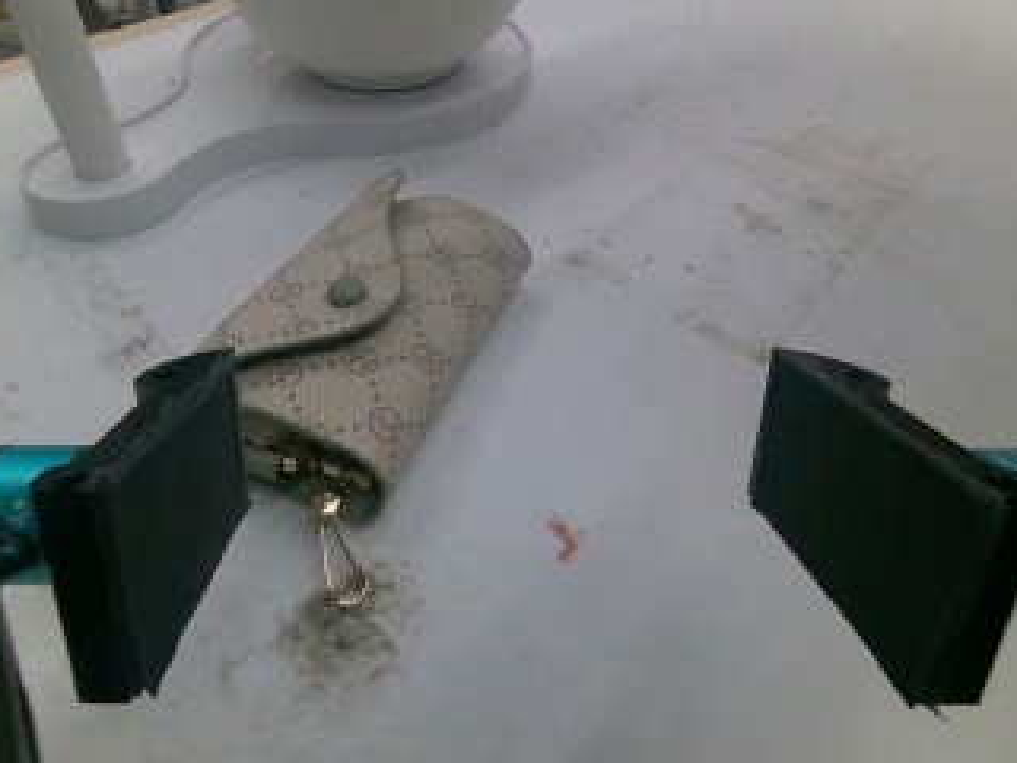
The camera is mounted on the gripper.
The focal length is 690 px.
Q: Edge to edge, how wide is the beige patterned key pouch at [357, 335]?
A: Approximately 5.8 centimetres.
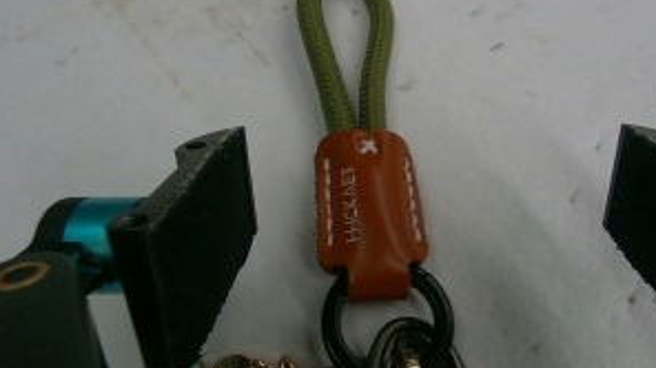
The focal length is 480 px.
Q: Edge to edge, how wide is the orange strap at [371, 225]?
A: Approximately 2.3 centimetres.
